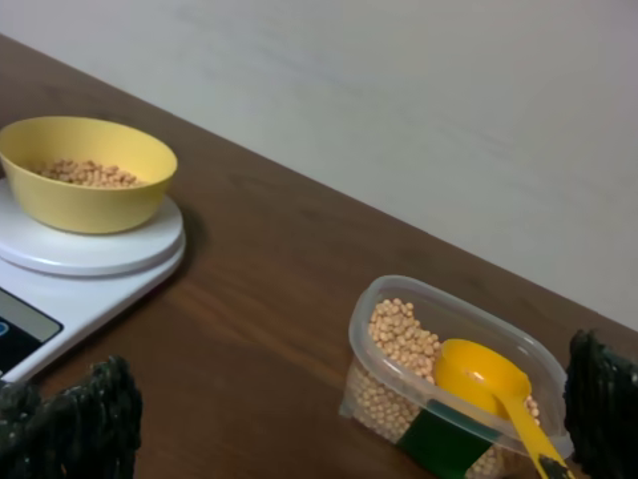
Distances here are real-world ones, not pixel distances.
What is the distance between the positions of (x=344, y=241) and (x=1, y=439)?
454 millimetres

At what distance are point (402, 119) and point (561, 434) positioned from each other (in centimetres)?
41.1

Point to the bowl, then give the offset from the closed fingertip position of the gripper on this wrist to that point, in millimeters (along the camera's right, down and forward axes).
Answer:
(84, 204), offset (-161, -58, 200)

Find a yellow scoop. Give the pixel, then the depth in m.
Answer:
(483, 379), 0.277 m

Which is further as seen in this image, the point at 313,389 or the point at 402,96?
the point at 402,96

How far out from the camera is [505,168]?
0.545 m

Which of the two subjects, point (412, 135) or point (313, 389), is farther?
point (412, 135)

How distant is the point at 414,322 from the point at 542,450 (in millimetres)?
126

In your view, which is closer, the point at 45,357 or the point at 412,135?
the point at 45,357

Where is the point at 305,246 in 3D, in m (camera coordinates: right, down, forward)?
(-0.014, 0.008, 0.475)

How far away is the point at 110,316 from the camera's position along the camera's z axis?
0.990ft

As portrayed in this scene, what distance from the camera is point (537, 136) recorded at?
1.701 ft

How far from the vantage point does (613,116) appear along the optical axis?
0.485 metres

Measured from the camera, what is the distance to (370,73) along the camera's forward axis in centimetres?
55.3

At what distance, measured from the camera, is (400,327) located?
12.33 inches

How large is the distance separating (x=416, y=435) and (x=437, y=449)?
15 millimetres

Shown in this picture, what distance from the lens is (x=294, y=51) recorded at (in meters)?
0.574

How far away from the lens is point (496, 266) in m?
0.594

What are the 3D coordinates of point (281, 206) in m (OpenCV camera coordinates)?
(-0.045, -0.040, 0.535)
